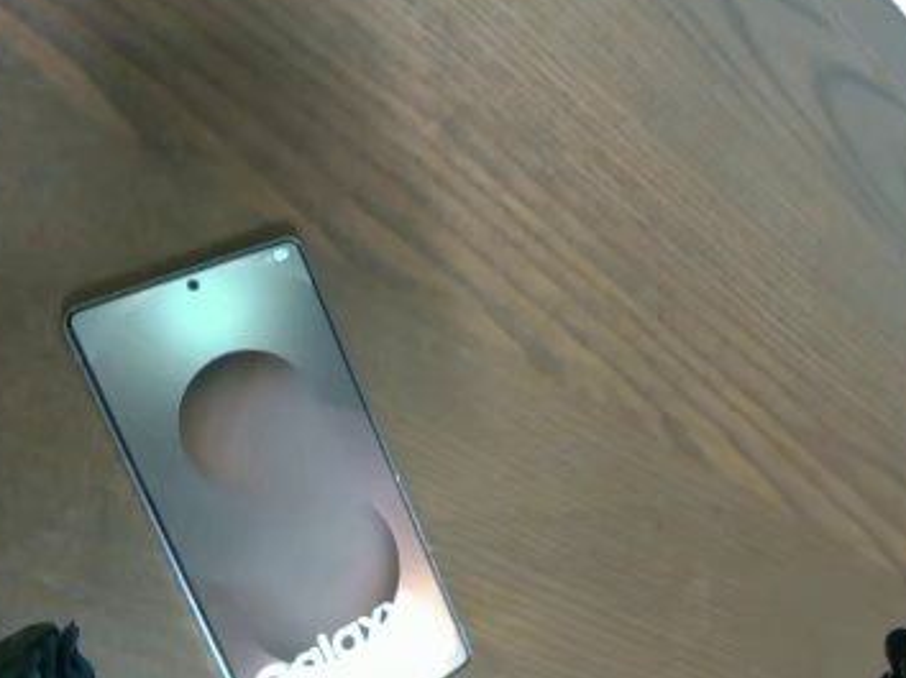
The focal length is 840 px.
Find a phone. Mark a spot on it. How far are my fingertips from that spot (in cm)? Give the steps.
Where the fingertips would meet: at (493, 677), depth: about 9.5 cm
Phone: at (213, 356), depth: about 25.8 cm
Forward = object depth - fingertip depth = 25.8 - 9.5 = 16.3 cm
Right of the fingertips: about -8.8 cm
Down from the fingertips: about -4.2 cm
Total distance = sqrt(forward^2 + right^2 + down^2) = sqrt(16.3^2 + (-8.8)^2 + (-4.2)^2) = 19.0 cm
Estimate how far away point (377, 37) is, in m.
0.314
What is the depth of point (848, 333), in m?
0.473
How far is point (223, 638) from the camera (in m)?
0.259
